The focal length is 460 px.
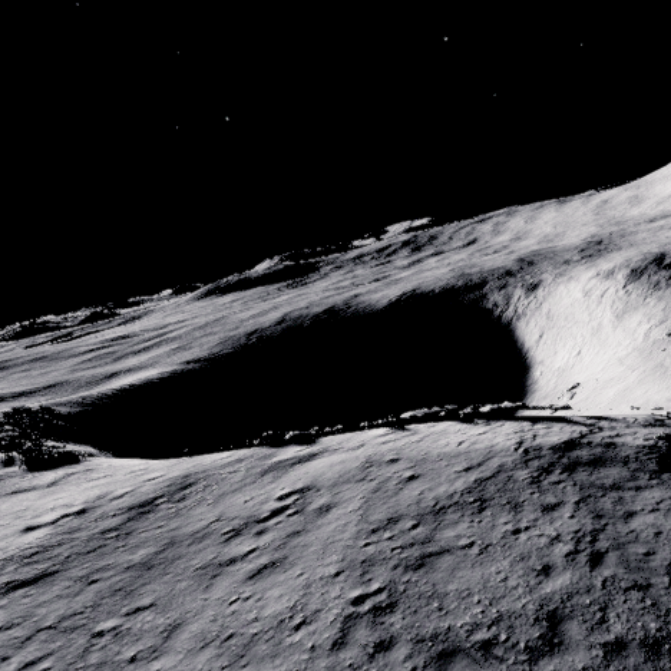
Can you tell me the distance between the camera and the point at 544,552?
11078mm

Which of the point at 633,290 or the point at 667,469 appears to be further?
the point at 633,290

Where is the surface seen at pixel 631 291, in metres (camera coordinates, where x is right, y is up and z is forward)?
(44.06, 6.61, 67.66)

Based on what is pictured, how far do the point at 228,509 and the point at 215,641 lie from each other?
5.84 meters

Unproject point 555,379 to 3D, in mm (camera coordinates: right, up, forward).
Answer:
(31982, -6212, 67021)

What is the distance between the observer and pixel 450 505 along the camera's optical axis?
13598mm

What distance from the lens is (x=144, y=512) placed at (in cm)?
1749

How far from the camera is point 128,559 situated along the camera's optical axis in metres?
14.5

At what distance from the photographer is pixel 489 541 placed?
11809mm

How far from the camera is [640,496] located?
12.8 metres

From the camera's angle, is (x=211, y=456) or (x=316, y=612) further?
(x=211, y=456)

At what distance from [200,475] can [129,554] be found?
5158 mm

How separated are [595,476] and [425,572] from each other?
21.1 feet

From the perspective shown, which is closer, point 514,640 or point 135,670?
point 514,640

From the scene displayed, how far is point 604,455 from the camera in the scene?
15222mm

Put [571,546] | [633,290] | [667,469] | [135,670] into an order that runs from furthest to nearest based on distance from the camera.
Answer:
[633,290] → [667,469] → [571,546] → [135,670]

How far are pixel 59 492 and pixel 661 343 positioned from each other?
63194 mm

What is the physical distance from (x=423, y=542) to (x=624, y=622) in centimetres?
450

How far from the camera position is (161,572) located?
13456 millimetres

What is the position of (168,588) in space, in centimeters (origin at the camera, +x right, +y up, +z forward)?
(-441, -665, 1267)

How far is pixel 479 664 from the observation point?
28.7 feet

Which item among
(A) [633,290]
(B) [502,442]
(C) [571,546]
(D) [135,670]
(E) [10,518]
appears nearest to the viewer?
(D) [135,670]

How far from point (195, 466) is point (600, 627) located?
667 inches
